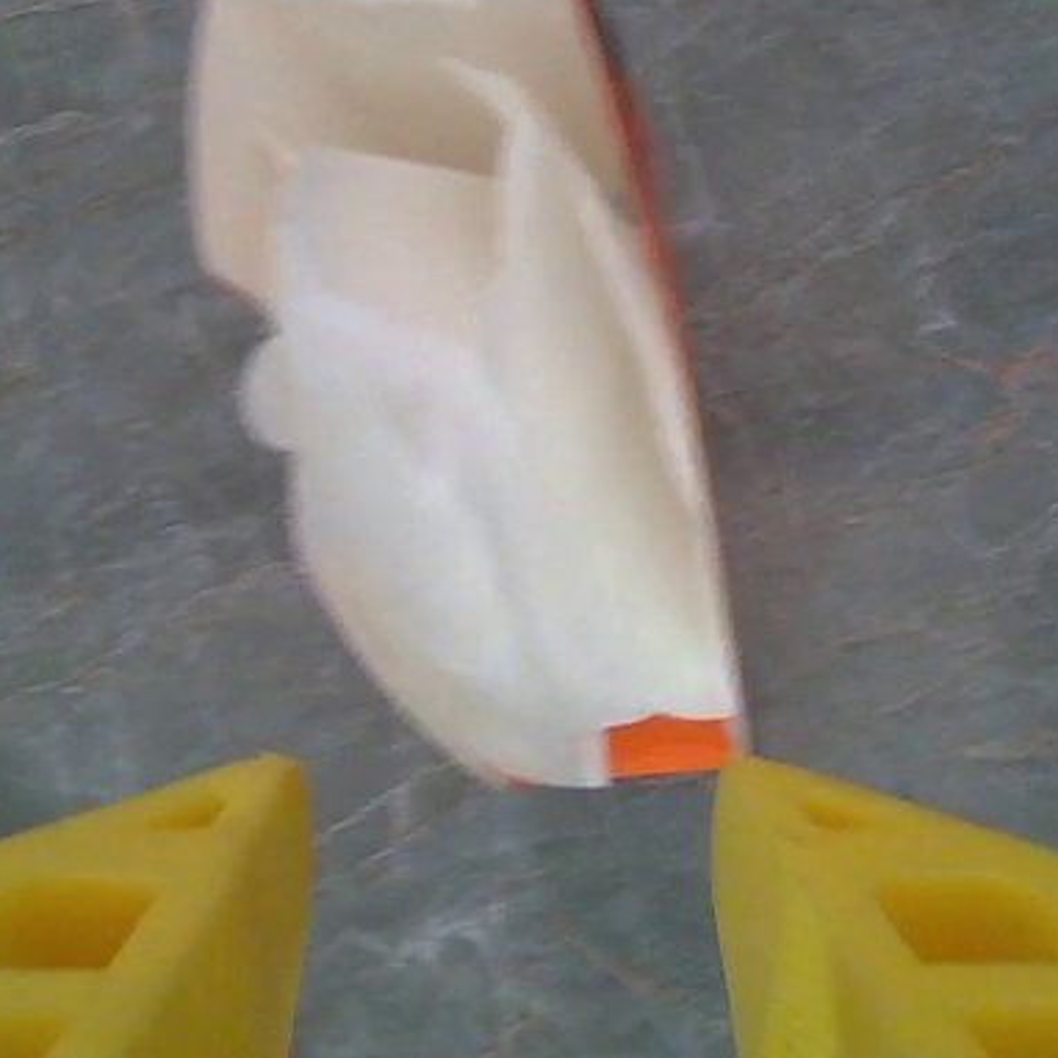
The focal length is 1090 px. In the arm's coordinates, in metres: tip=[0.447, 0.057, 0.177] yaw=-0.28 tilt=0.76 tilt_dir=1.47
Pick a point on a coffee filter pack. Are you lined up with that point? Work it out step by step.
Coffee filter pack: at (444, 358)
Going straight down, the gripper lands at: (627, 763)
Offset right in the image ≈ -0.016 m
Offset up in the image ≈ 0.057 m
Image right, in the arm's axes = (cos(yaw), sin(yaw)) = (cos(-0.28), sin(-0.28)) = (0.961, -0.276)
Image up, in the arm's axes = (-sin(yaw), cos(yaw)) = (0.276, 0.961)
Move = offset right × image right + offset up × image up = -0.016 × (0.961, -0.276) + 0.057 × (0.276, 0.961) = (0.000, 0.059) m
Goal = tip + move = (0.447, 0.057) + (0.000, 0.059) = (0.447, 0.116) m
Length of the move = √(0.000² + 0.059²) = 0.059 m
Lined up (within 0.02 m)? 0.059 ≥ 0.02, so no
